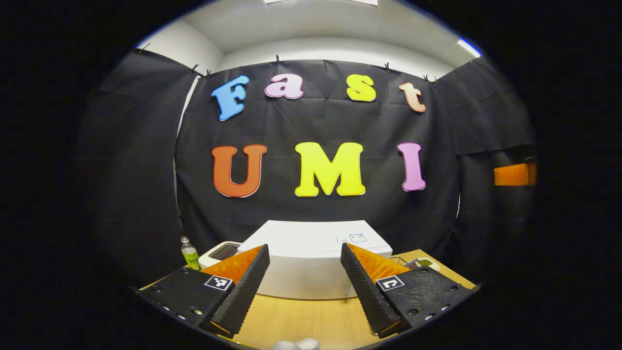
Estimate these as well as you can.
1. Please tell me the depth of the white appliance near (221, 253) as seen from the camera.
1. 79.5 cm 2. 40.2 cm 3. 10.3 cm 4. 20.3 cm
2
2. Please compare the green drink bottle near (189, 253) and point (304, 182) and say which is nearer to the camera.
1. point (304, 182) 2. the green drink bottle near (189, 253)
2
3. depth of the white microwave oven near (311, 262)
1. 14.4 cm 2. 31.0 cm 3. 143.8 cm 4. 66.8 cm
2
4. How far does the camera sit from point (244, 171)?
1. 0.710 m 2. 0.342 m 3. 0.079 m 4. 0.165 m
1
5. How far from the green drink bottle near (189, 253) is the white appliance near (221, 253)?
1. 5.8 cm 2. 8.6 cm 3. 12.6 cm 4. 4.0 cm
3
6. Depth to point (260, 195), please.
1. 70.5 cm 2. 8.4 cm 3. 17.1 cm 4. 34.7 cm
1
